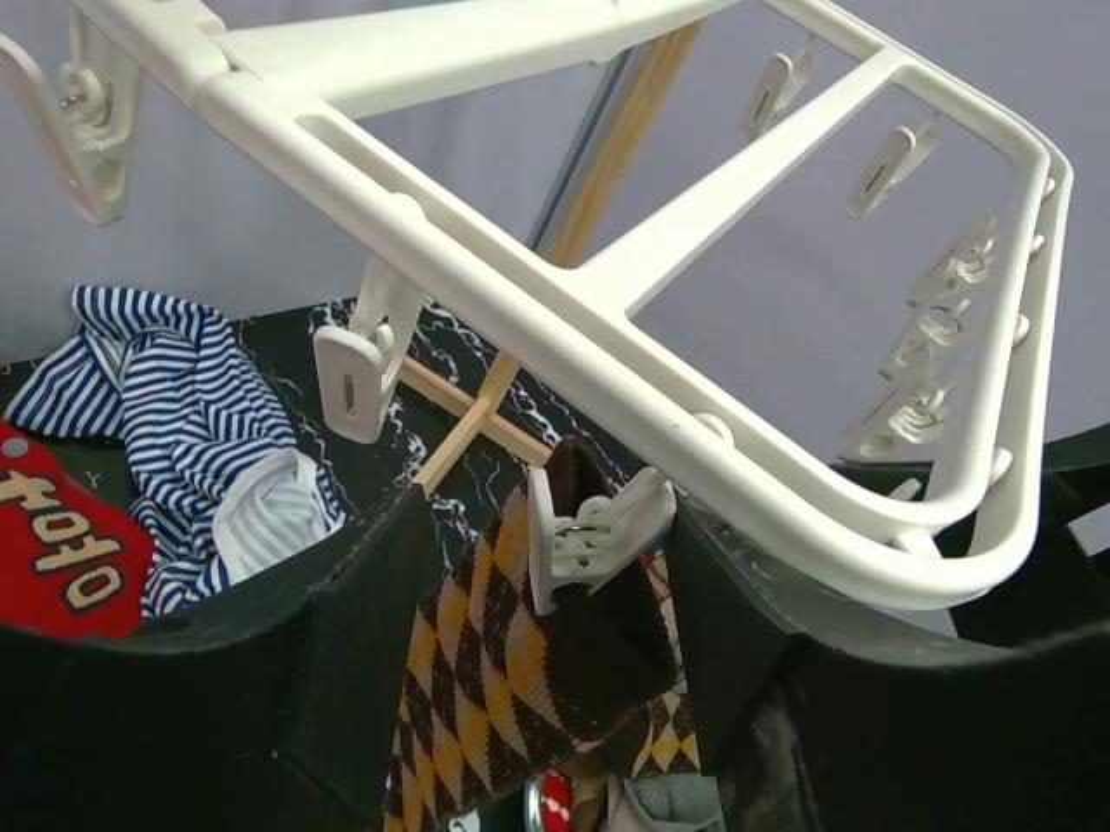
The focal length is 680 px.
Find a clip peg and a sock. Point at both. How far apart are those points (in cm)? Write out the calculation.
Clip peg: pixel (587, 546), depth ≈ 14.8 cm
Sock: pixel (75, 559), depth ≈ 39.6 cm
Gap across the image ≈ 29.7 cm
Depth gap = 39.6 - 14.8 = 24.8 cm
Distance = √(gap across the image² + depth gap²) = √(29.7² + 24.8²) = 38.7 cm
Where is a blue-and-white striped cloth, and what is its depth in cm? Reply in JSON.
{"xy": [151, 373], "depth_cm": 52.8}
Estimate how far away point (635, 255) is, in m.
0.153
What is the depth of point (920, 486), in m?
0.219
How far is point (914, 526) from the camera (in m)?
0.129
